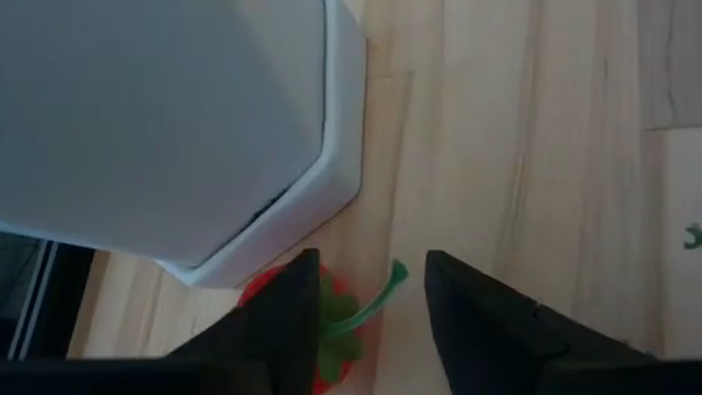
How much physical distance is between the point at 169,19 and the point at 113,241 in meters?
0.06

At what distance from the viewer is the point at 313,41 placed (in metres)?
0.14

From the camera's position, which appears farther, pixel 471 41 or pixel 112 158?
pixel 471 41

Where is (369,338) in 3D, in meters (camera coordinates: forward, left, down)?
(0.137, -0.005, 0.044)

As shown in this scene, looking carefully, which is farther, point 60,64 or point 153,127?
point 153,127

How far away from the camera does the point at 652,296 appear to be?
102mm

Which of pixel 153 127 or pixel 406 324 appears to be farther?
pixel 406 324

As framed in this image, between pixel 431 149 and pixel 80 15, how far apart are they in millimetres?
101

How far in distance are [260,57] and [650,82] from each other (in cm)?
10.0

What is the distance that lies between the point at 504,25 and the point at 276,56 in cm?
7.5

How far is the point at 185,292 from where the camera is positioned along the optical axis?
186 millimetres

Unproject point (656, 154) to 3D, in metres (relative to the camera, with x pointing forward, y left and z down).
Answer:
(0.110, -0.075, -0.010)

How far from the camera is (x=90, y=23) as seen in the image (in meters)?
0.08

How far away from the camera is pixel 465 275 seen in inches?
3.52

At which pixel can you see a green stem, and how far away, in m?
(333, 342), 0.130 m

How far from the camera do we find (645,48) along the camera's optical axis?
0.387ft

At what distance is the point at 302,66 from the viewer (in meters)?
0.13

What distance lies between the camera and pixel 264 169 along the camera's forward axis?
130 mm
